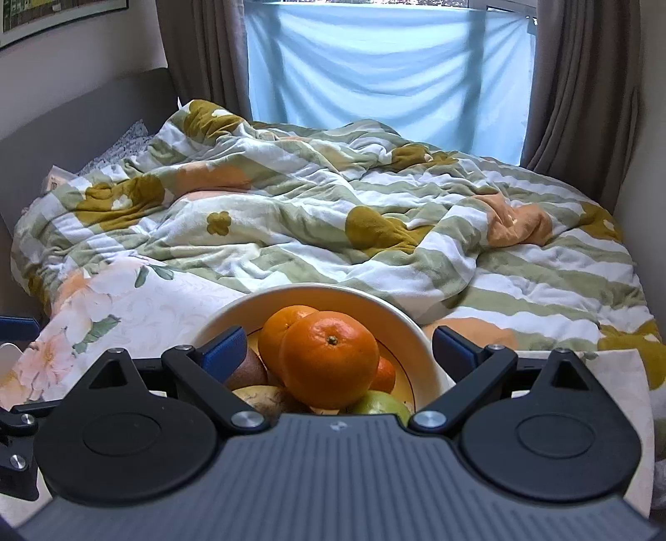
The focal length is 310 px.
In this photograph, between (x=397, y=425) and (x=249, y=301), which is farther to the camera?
(x=249, y=301)

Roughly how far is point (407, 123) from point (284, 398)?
1.320m

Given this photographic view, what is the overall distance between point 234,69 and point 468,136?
1.084 m

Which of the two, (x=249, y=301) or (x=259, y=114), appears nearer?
(x=249, y=301)

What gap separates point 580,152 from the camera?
87.4cm

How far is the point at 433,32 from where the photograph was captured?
3.186ft

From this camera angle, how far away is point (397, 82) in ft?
3.811

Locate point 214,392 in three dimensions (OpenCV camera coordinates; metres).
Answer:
(-0.030, 0.034, 0.067)

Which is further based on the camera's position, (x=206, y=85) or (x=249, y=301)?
(x=206, y=85)

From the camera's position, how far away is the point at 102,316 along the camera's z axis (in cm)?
27.2

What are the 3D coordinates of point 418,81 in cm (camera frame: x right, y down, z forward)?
(34.5, -73.3, 112.9)

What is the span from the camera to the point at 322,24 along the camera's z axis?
3.572 ft

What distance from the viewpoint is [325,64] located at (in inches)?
47.64

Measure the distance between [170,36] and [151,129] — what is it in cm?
50.3

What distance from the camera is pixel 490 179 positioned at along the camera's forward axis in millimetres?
796

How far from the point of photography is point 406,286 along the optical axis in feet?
1.519

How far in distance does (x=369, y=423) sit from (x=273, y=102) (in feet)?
5.254

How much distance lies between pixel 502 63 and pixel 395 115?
0.540 metres

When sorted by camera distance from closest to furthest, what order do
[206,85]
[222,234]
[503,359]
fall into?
[503,359] < [222,234] < [206,85]

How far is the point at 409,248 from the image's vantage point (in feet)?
1.830

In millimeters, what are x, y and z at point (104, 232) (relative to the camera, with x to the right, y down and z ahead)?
(-671, -69, 712)

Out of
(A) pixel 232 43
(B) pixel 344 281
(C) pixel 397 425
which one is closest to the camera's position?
(C) pixel 397 425

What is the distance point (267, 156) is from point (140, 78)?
38.78 inches
